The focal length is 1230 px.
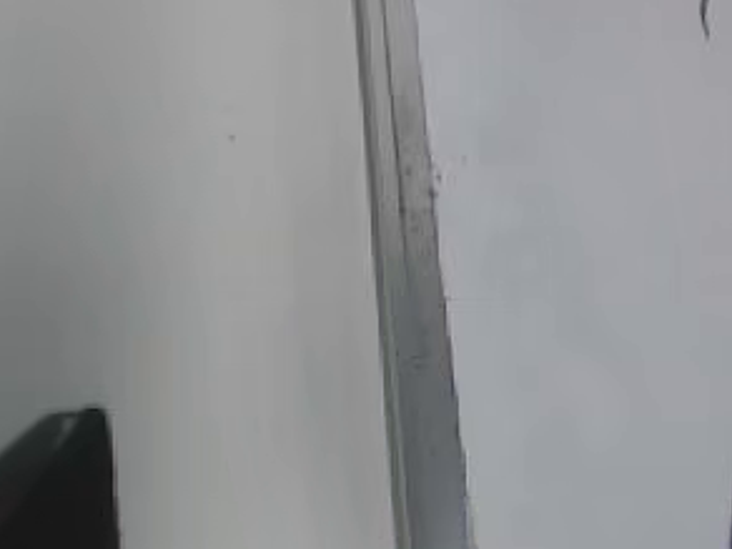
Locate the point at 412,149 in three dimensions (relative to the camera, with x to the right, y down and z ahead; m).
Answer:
(0.014, -0.038, 0.375)

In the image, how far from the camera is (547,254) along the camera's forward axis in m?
0.368

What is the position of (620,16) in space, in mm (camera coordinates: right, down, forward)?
(82, -84, 393)

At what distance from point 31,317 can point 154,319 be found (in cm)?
3.5

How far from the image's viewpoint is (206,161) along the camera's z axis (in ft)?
1.234

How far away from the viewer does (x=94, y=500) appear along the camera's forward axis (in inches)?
4.44

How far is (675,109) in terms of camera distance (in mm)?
385

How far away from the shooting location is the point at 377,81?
38.1cm

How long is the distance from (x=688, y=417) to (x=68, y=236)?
187 millimetres

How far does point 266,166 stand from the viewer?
37.7 centimetres

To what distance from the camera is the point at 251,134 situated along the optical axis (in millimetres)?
380

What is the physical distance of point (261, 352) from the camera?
0.359 metres

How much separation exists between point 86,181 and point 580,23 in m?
0.163

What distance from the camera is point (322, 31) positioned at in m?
0.392

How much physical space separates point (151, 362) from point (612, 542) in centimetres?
13.8

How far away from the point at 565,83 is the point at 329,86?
0.244ft

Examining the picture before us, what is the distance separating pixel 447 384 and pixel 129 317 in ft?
0.308

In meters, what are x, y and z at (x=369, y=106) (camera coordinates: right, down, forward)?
(0.001, -0.053, 0.382)
